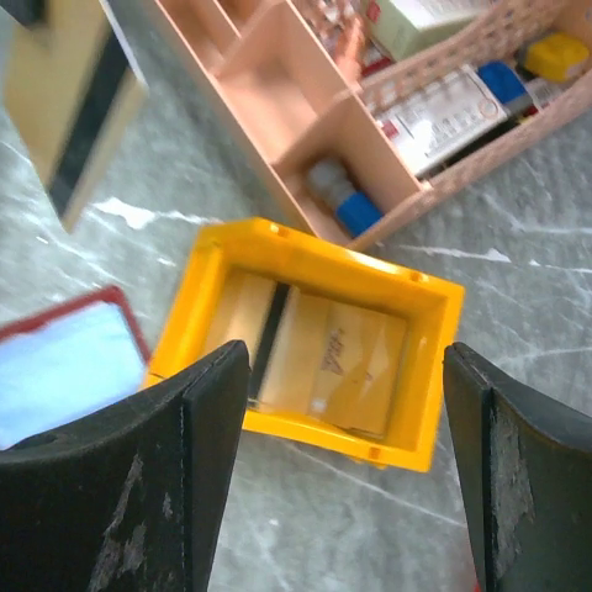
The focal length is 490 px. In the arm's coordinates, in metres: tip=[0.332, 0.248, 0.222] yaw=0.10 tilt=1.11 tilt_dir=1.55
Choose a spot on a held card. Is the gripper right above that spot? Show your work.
Held card: at (78, 111)
Going straight down, the gripper lands at: (293, 376)
Offset right in the picture ≈ -0.079 m
Offset up in the picture ≈ 0.057 m
Picture right, in the arm's axes = (cos(yaw), sin(yaw)) = (cos(0.10), sin(0.10)) = (0.995, 0.100)
Picture up, in the arm's axes = (-sin(yaw), cos(yaw)) = (-0.100, 0.995)
Move = offset right × picture right + offset up × picture up = -0.079 × (0.995, 0.100) + 0.057 × (-0.100, 0.995) = (-0.084, 0.049) m
Target = tip + move = (0.332, 0.248) + (-0.084, 0.049) = (0.248, 0.297) m
Distance to move = √((-0.084)² + 0.049²) = 0.097 m
Lined up (within 0.02 m)? 0.097 ≥ 0.02, so no
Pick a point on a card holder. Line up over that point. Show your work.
Card holder: at (47, 363)
Going straight down, the gripper lands at: (293, 376)
Offset right in the picture ≈ -0.159 m
Offset up in the picture ≈ 0.006 m
Picture right, in the arm's axes = (cos(yaw), sin(yaw)) = (cos(0.10), sin(0.10)) = (0.995, 0.100)
Picture up, in the arm's axes = (-sin(yaw), cos(yaw)) = (-0.100, 0.995)
Move = offset right × picture right + offset up × picture up = -0.159 × (0.995, 0.100) + 0.006 × (-0.100, 0.995) = (-0.159, -0.010) m
Target = tip + move = (0.332, 0.248) + (-0.159, -0.010) = (0.173, 0.238) m
Distance to move = √((-0.159)² + (-0.010)²) = 0.159 m
Lined up already (within 0.02 m)? 0.159 ≥ 0.02, so no
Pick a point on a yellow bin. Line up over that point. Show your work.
Yellow bin: at (332, 434)
Going straight down, the gripper lands at: (293, 376)
Offset right in the picture ≈ 0.018 m
Offset up in the picture ≈ -0.036 m
Picture right, in the arm's axes = (cos(yaw), sin(yaw)) = (cos(0.10), sin(0.10)) = (0.995, 0.100)
Picture up, in the arm's axes = (-sin(yaw), cos(yaw)) = (-0.100, 0.995)
Move = offset right × picture right + offset up × picture up = 0.018 × (0.995, 0.100) + (-0.036) × (-0.100, 0.995) = (0.022, -0.034) m
Target = tip + move = (0.332, 0.248) + (0.022, -0.034) = (0.354, 0.214) m
Distance to move = √(0.022² + (-0.034)²) = 0.040 m
Lined up already (within 0.02 m)? 0.040 ≥ 0.02, so no
